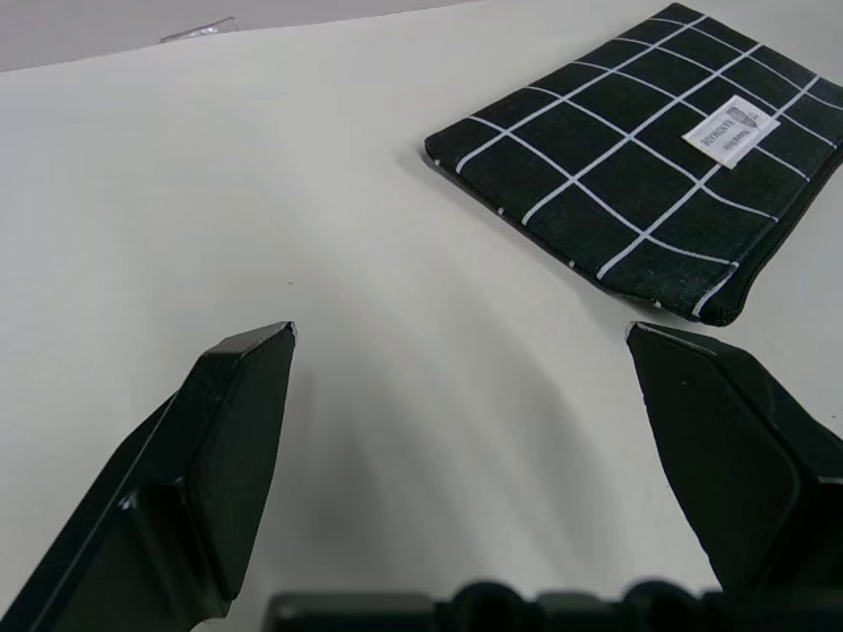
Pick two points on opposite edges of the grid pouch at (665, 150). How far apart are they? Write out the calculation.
True size ≈ 12.7 cm
Opposite edges: (550, 74), (788, 232)
Size in pixels = √((788 − 550)² + (232 − 74)²) = 286 px
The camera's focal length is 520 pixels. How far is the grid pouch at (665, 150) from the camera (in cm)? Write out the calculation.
Distance from the camera = focal length × true size ÷ size in pixels = 520 × 12.7 ÷ 286 = 23.1 cm
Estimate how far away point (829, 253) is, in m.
0.219
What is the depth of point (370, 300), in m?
0.173
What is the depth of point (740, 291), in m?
0.178
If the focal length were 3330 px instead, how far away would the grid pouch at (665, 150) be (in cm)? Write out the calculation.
Distance from the camera = focal length × true size ÷ size in pixels = 3330 × 12.7 ÷ 286 = 147.9 cm
